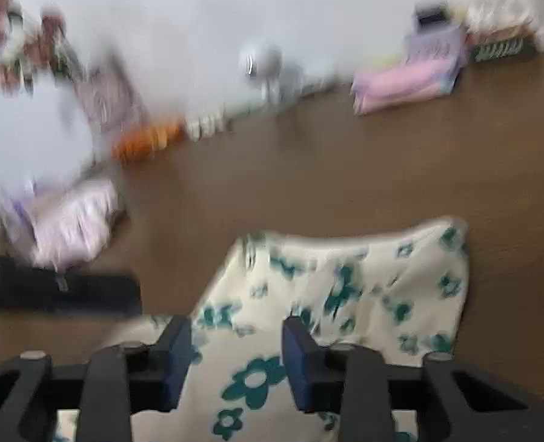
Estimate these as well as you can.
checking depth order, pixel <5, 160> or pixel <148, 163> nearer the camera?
Pixel <148, 163>
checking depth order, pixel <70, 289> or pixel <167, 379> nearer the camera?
Pixel <167, 379>
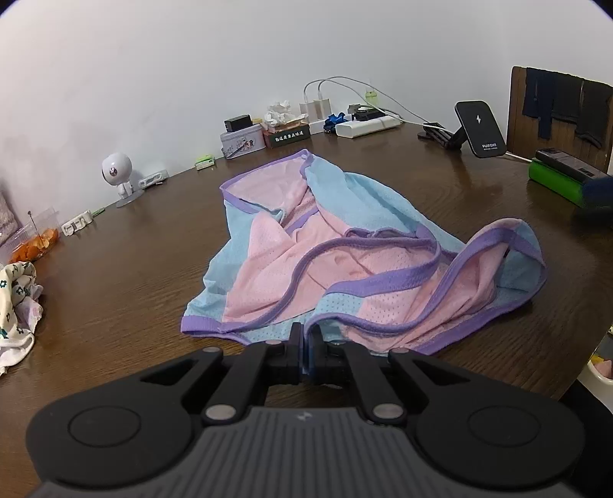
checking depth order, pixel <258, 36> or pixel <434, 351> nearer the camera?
Pixel <434, 351>
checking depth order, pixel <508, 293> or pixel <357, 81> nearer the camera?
Pixel <508, 293>
